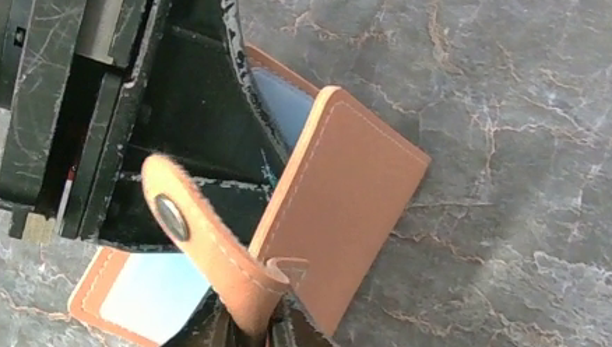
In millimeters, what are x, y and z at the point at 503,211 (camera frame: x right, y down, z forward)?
(60, 12, 189)

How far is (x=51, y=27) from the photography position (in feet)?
0.406

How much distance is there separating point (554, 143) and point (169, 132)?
0.373ft

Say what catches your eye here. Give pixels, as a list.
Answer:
- metal snap (171,216)

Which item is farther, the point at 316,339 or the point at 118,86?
the point at 118,86

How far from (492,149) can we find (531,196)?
0.065 ft

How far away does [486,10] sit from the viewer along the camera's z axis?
0.690ft

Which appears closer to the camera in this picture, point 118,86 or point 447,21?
point 118,86

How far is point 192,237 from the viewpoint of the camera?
121 millimetres

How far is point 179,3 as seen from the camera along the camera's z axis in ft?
0.468

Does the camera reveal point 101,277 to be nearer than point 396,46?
Yes

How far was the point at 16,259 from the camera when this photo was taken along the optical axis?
0.967ft

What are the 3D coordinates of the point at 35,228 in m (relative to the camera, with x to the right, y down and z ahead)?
(-0.065, 0.013, 0.140)

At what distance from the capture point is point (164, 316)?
0.187 metres

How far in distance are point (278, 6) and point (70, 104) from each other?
0.132 meters

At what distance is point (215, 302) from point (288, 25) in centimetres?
15.3

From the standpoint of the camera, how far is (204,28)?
14.8 centimetres

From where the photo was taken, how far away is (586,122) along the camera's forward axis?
18.5 centimetres
